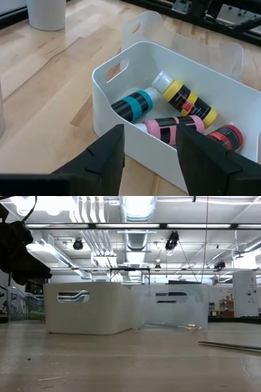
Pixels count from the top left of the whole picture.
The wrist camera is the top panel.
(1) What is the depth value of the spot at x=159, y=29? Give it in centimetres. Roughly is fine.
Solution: 42 cm.
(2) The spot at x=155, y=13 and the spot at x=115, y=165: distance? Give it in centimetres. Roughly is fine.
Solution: 38 cm.
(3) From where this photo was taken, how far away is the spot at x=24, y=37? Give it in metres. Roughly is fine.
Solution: 0.38 m.
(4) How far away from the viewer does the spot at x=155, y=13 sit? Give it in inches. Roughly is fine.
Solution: 16 in.
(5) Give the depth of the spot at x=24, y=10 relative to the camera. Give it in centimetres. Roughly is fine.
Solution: 42 cm.
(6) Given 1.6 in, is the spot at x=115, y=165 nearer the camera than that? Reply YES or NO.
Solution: NO.
